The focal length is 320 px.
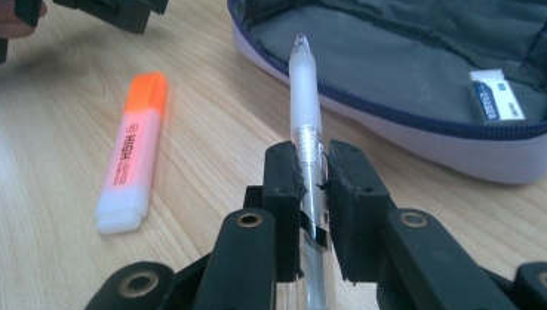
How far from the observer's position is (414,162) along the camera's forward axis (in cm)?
17.4

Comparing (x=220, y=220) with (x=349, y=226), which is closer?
(x=349, y=226)

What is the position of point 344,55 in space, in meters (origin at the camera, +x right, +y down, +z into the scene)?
(0.051, -0.071, 0.228)

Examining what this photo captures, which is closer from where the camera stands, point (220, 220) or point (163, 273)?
point (163, 273)

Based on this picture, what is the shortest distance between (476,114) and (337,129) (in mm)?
78

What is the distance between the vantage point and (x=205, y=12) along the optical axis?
12.22 inches

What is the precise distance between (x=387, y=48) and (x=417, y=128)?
108mm

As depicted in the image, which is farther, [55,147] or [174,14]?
[174,14]

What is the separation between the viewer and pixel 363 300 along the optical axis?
135mm

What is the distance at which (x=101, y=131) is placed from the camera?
22.2 cm

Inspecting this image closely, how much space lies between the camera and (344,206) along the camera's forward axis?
0.075 m

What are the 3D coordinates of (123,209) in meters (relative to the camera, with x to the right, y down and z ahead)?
(-0.075, 0.027, 0.164)

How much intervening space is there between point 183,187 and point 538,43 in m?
0.230

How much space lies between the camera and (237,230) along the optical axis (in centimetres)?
6.5

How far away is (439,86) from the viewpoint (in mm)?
197

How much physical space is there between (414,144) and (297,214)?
0.109 meters

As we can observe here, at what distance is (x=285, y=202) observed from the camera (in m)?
0.073

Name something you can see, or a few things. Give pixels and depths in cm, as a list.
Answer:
- eraser [494, 98]: 17.1 cm
- pen [306, 111]: 10.0 cm
